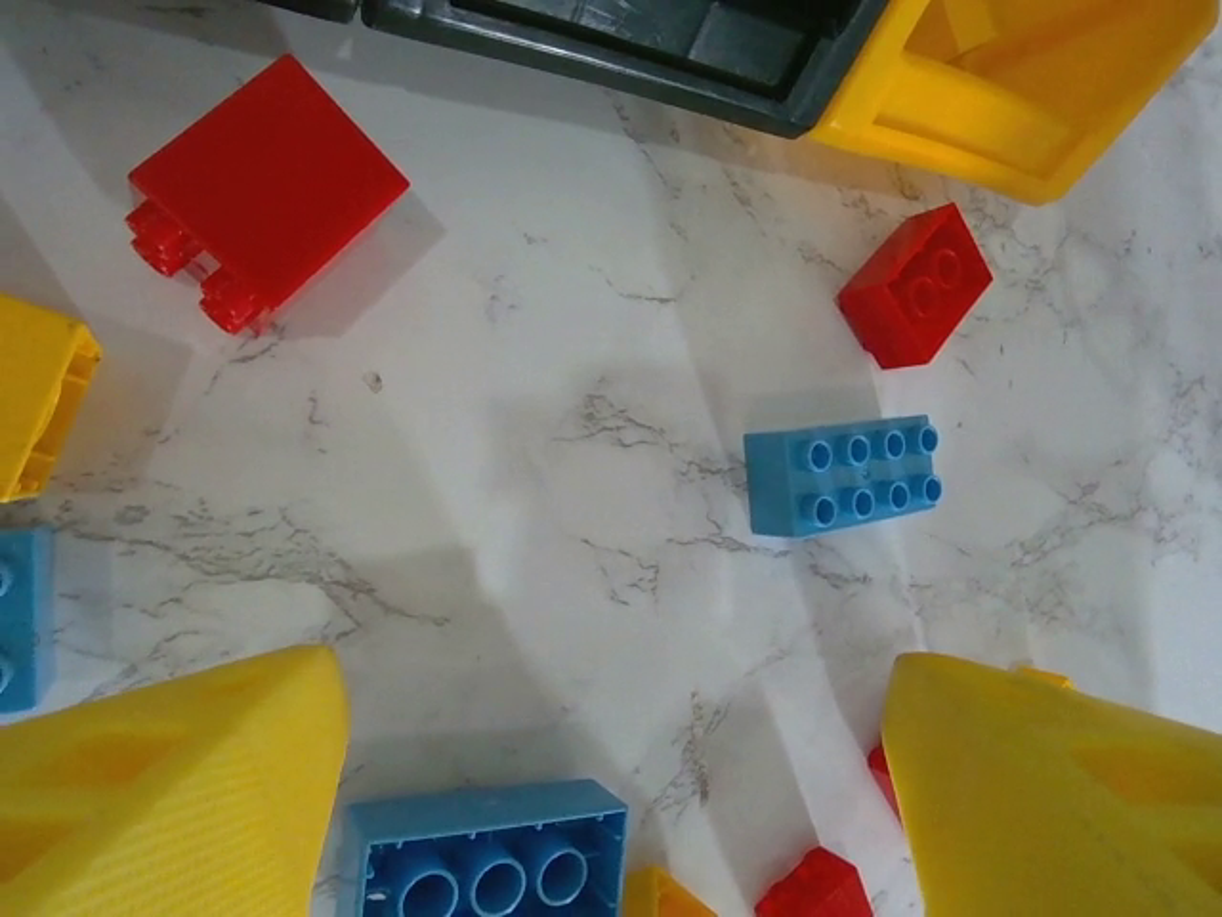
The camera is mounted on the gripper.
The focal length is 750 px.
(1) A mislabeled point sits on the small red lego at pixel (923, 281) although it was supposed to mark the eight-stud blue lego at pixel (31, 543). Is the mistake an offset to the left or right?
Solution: right
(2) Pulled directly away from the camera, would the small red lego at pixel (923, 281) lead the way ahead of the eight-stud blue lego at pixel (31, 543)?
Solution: yes
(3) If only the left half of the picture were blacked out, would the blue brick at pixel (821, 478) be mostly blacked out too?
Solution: no
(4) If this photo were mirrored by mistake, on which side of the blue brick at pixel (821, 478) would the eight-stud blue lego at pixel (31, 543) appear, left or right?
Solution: right
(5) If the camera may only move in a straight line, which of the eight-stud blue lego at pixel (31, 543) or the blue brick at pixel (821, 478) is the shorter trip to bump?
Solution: the eight-stud blue lego
